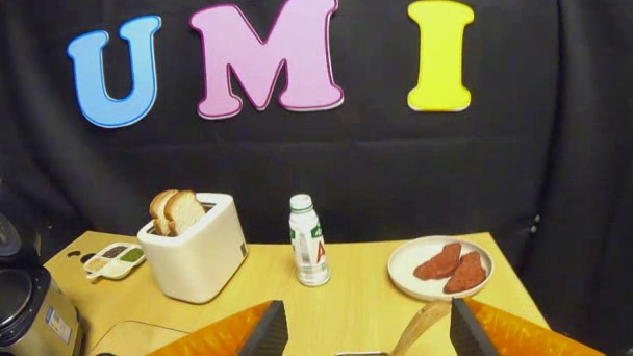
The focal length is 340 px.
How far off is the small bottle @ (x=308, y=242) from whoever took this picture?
57.5 centimeters
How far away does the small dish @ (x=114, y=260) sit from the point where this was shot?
70.2 centimeters
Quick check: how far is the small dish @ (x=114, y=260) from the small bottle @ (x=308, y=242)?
51.9 centimeters
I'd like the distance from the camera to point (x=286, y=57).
74.5 centimeters
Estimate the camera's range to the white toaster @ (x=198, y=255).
55.9 centimeters
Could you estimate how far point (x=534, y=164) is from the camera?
82.3 centimeters
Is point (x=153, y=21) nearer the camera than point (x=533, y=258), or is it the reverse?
point (x=153, y=21)
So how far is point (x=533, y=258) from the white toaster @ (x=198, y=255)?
95.9 centimeters
